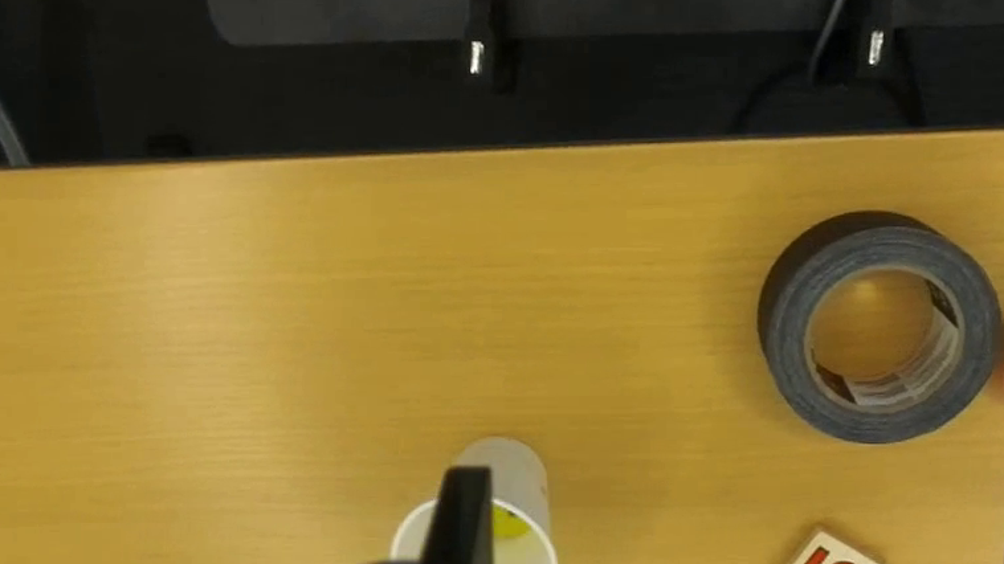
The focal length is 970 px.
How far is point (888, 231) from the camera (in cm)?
49.3
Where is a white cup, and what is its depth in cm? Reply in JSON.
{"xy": [518, 468], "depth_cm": 55.8}
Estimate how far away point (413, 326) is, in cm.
58.1
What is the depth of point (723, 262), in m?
0.555
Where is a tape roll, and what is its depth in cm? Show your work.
Location: (889, 408)
Edges: (792, 243), (959, 411)
Apparent span = sqrt((959 - 792)**2 + (411 - 243)**2) = 237 px
True span ~ 12.7 cm
Depth = focal length * true span / apparent span = 970 * 12.7 / 237 = 52.0 cm
